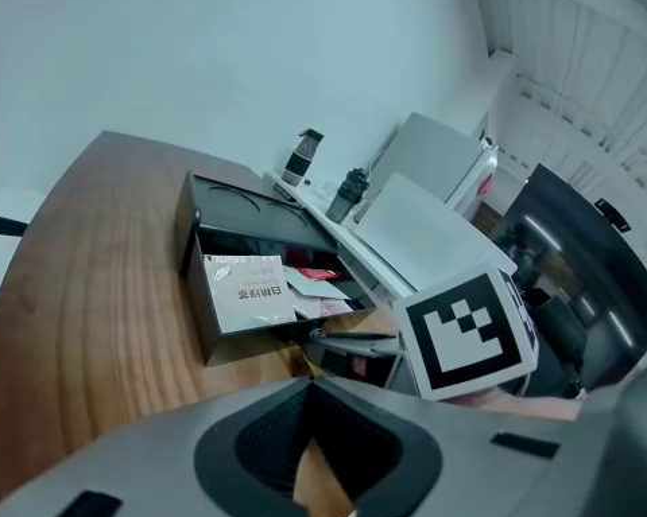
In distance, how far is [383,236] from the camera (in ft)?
2.088

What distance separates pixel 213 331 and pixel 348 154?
121.6 centimetres

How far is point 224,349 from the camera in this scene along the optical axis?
0.139 metres

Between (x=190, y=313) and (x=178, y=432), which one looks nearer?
(x=178, y=432)

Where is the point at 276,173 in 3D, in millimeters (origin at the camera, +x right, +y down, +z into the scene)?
(-212, -404, 912)

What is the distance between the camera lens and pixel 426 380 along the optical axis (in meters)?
0.098

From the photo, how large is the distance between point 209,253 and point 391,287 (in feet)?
1.504

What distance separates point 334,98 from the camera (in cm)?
84.3

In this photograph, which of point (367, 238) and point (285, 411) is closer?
point (285, 411)

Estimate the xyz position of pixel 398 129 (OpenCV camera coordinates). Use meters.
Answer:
(0.495, -0.845, 1.209)

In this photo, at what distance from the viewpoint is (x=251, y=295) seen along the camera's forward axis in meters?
0.189

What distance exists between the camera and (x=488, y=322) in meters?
0.089

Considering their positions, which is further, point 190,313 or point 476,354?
point 190,313

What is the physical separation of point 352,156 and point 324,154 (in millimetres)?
216

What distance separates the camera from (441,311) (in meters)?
0.106

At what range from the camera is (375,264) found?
23.48 inches

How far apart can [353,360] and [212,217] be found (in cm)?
20.5

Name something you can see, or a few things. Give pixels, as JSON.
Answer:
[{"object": "tabletop", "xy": [76, 321]}]
